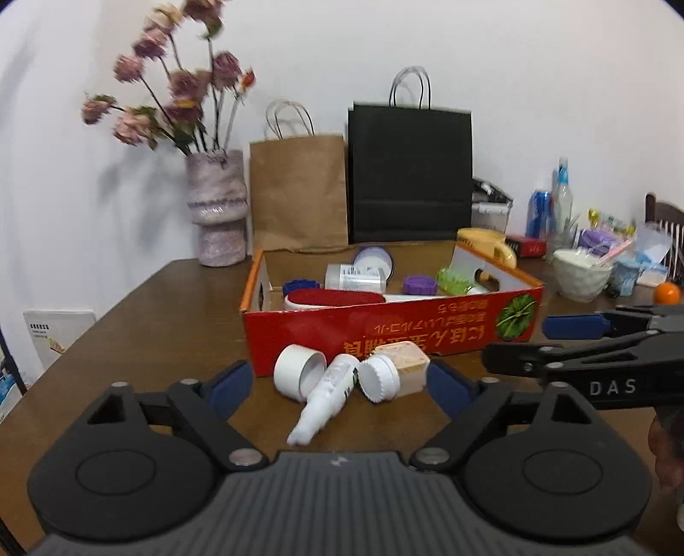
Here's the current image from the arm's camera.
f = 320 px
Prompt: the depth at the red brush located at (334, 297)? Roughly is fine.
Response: 40cm or so.

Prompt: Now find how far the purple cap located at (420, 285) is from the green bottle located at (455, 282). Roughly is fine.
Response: About 5cm.

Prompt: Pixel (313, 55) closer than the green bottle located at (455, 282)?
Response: No

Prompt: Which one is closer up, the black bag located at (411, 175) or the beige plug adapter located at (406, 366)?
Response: Pretty sure it's the beige plug adapter.

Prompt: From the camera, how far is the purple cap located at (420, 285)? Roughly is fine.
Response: Its depth is about 46cm.

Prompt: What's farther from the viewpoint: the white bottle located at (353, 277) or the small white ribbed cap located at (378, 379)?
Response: It would be the white bottle.

